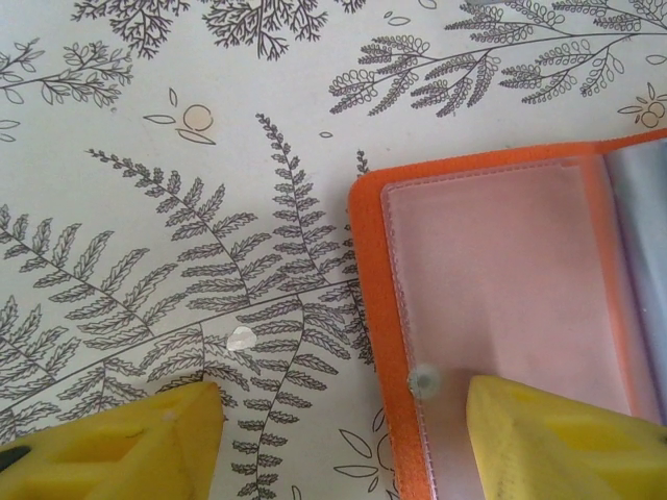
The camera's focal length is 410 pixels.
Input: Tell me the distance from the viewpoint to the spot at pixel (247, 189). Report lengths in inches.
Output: 4.1
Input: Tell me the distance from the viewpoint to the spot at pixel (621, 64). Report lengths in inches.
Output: 4.7
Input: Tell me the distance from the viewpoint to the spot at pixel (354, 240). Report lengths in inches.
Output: 3.9
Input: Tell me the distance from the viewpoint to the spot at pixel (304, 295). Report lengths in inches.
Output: 4.1
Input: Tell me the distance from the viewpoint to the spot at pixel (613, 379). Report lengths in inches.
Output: 4.2
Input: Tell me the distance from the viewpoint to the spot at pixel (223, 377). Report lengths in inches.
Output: 4.0
